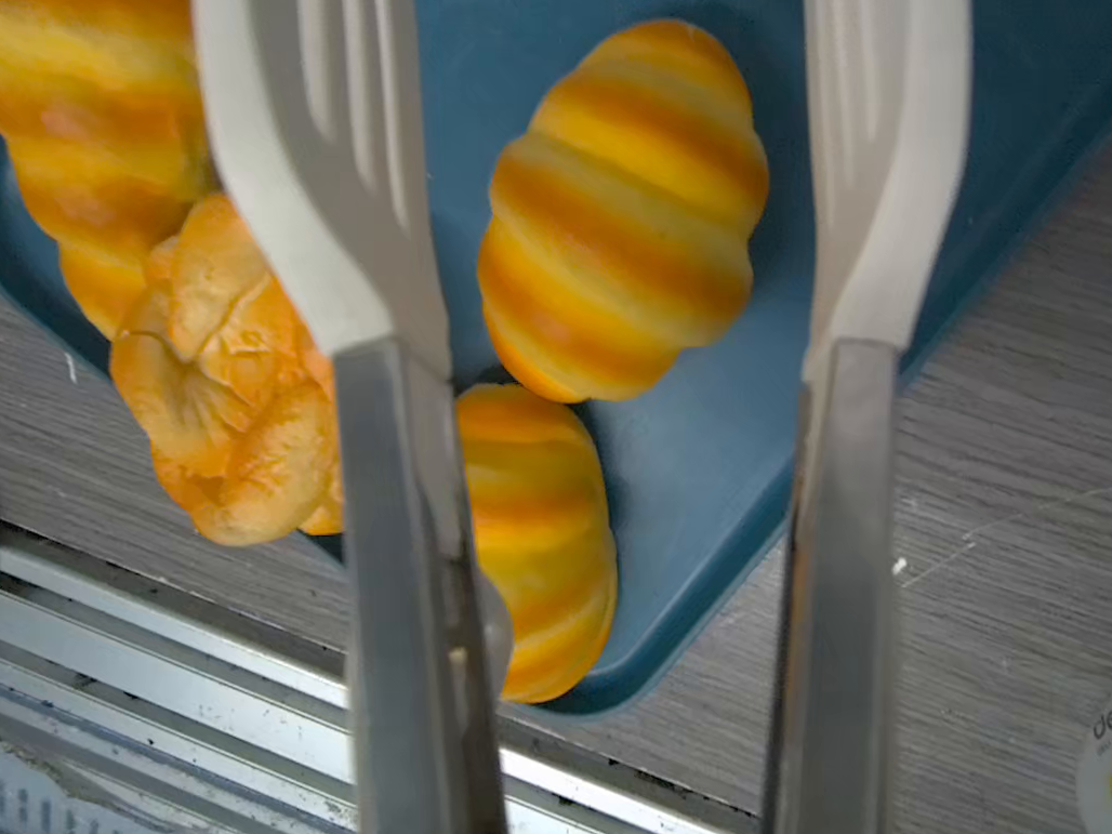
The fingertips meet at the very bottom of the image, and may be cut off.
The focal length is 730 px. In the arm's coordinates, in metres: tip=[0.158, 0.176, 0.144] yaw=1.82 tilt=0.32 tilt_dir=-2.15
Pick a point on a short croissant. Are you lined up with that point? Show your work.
Short croissant: at (625, 204)
Where the gripper would land: (727, 489)
Error right in the image: about -0.019 m
Error up in the image: about 0.076 m
Image right, in the arm's axes = (cos(yaw), sin(yaw)) = (cos(1.82), sin(1.82)) = (-0.247, 0.969)
Image up, in the arm's axes = (-sin(yaw), cos(yaw)) = (-0.969, -0.247)
Move = error right * image right + error up * image up = -0.019 * (-0.247, 0.969) + 0.076 * (-0.969, -0.247) = (-0.069, -0.037) m
Goal = tip + move = (0.158, 0.176) + (-0.069, -0.037) = (0.089, 0.139) m
Length of the move = sqrt((-0.069)^2 + (-0.037)^2) = 0.078 m
Lined up (within 0.02 m)? 0.078 >= 0.02, so no
